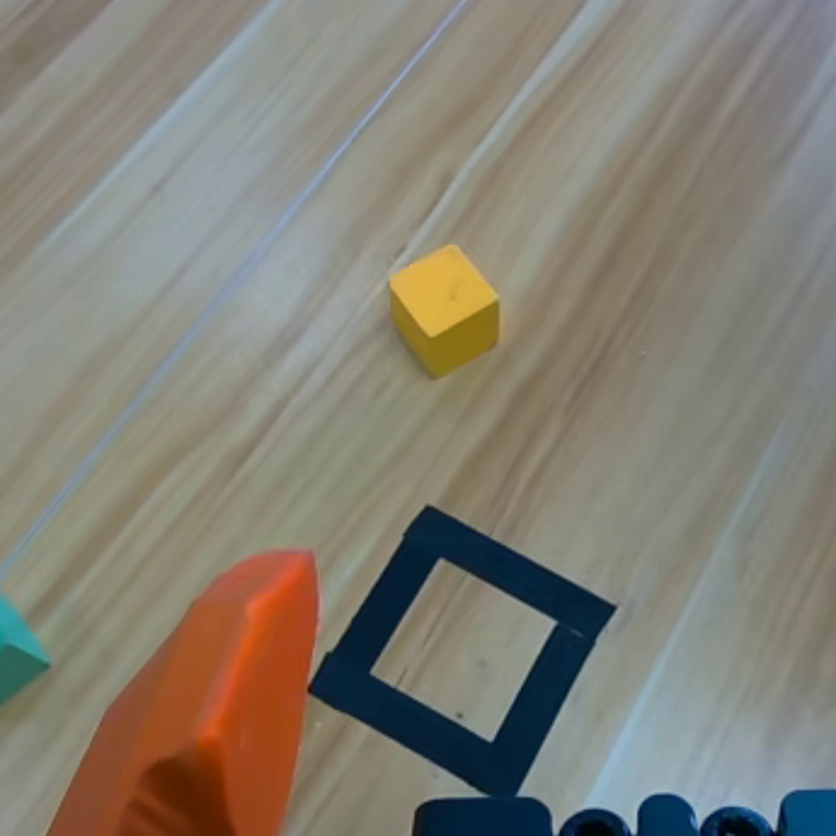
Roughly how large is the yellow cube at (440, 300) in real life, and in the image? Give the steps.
Actual span ≈ 5.2 cm
Opposite edges: (418, 263), (474, 357)
Apparent span = sqrt((474 - 418)^2 + (357 - 263)^2) = 109 px
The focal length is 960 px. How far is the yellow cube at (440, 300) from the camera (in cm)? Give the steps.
Depth = focal length * actual span / apparent span = 960 * 5.2 / 109 = 45.8 cm
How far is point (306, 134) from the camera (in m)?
0.534
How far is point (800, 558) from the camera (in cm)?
44.9
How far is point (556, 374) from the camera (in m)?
0.482
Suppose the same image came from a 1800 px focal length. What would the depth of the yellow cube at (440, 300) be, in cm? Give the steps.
Depth = focal length * actual span / apparent span = 1800 * 5.2 / 109 = 85.9 cm
